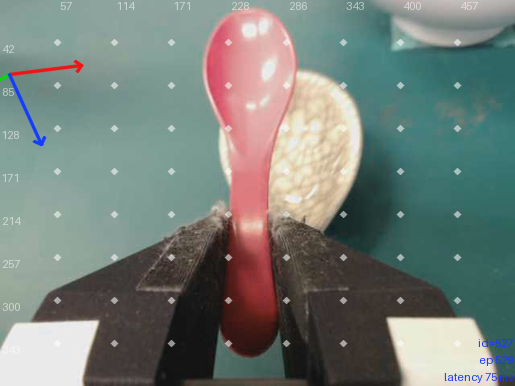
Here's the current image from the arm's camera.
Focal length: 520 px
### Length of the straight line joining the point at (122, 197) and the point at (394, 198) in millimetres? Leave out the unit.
139

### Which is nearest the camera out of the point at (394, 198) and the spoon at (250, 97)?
spoon at (250, 97)

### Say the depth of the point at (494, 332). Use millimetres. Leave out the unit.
212

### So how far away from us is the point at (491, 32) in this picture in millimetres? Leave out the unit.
272

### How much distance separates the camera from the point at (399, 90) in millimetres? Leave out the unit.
289

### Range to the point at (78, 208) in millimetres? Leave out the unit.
276

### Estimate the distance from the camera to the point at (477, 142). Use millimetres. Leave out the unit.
263

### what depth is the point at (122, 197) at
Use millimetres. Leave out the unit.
276

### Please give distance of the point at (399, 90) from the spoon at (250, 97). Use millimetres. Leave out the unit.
146

